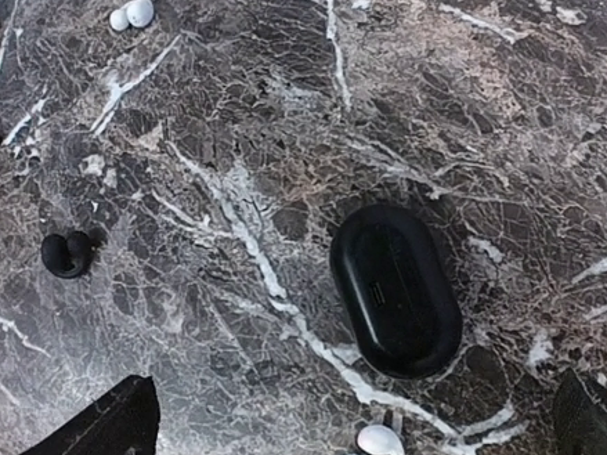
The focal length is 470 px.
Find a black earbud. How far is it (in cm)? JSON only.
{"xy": [68, 257], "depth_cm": 19.2}
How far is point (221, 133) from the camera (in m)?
0.21
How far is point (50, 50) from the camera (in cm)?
25.1
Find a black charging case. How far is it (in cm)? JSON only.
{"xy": [393, 286], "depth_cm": 16.0}
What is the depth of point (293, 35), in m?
0.23
